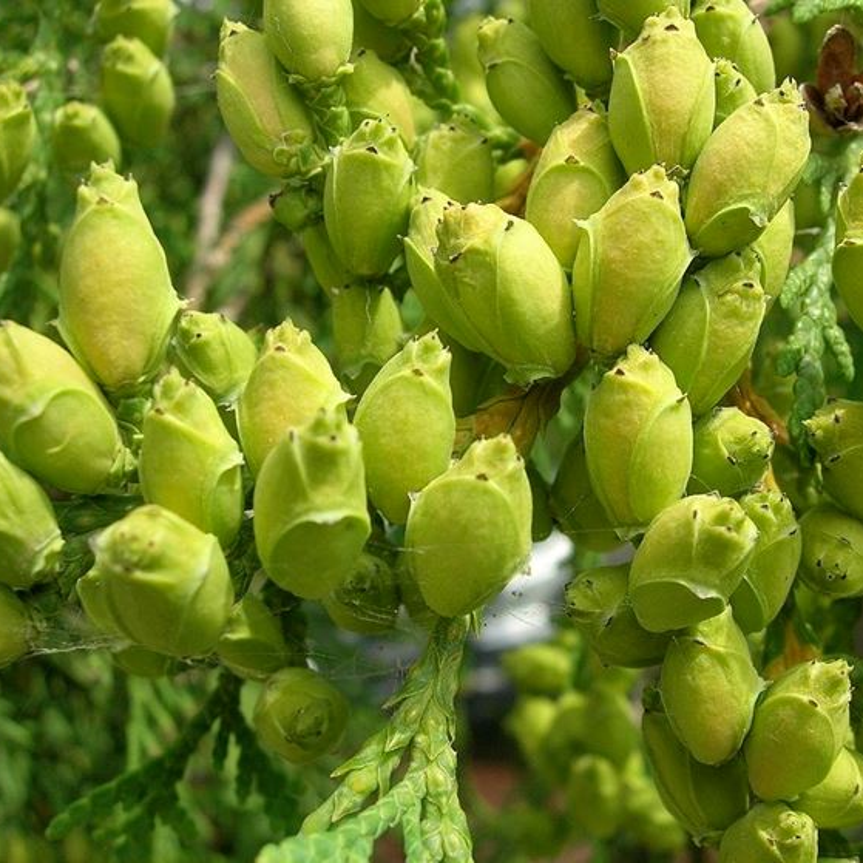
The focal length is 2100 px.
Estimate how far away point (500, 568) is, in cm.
11.2
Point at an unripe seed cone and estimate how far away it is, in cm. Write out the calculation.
Position in the image: (115, 283)
Edge pixels: (104, 165), (124, 386)
Span in the image = √((124 - 104)² + (386 - 165)²) = 222 px
Physical span ≈ 1.3 cm
Depth = focal length · physical span / span in the image = 2100 · 1.3 / 222 = 12.3 cm
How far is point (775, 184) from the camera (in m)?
0.121
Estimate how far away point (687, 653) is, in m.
0.117
